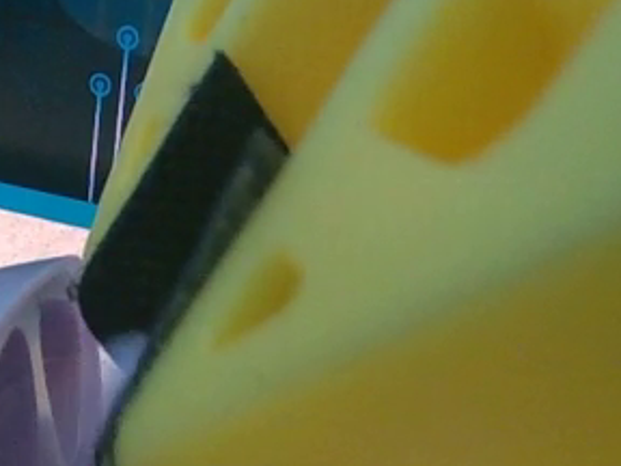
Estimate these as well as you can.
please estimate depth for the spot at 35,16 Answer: 634 mm
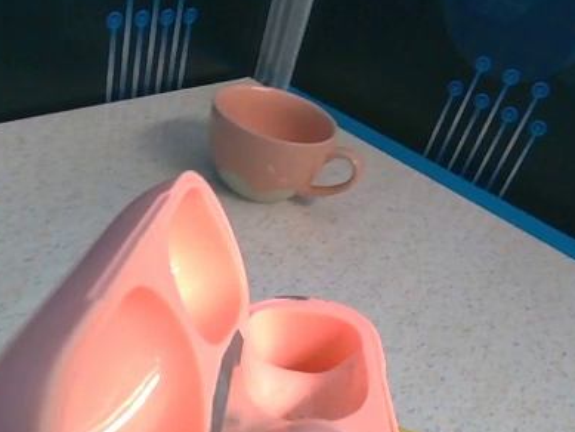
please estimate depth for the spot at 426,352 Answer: 431 mm
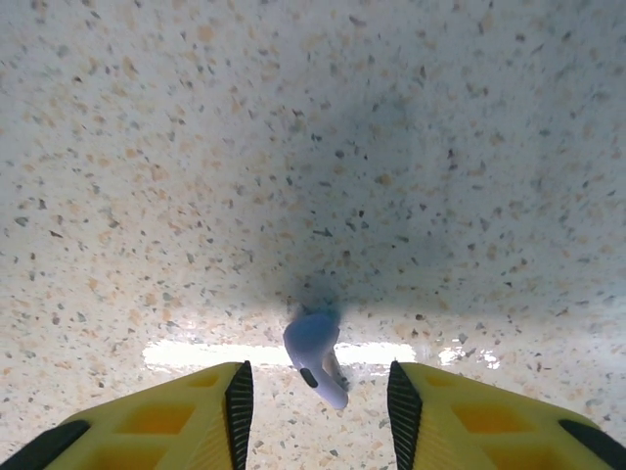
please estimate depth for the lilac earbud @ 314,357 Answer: 107 mm
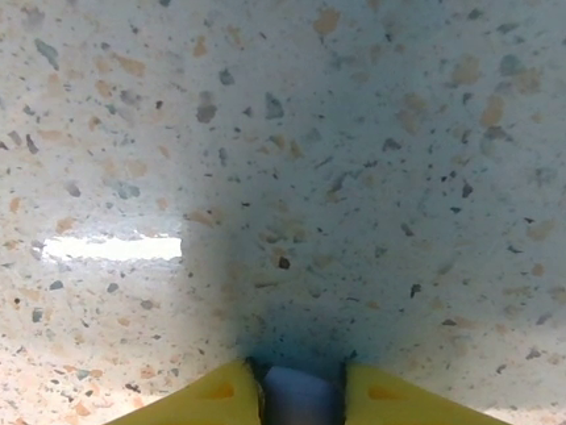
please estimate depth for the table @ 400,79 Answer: 70 mm
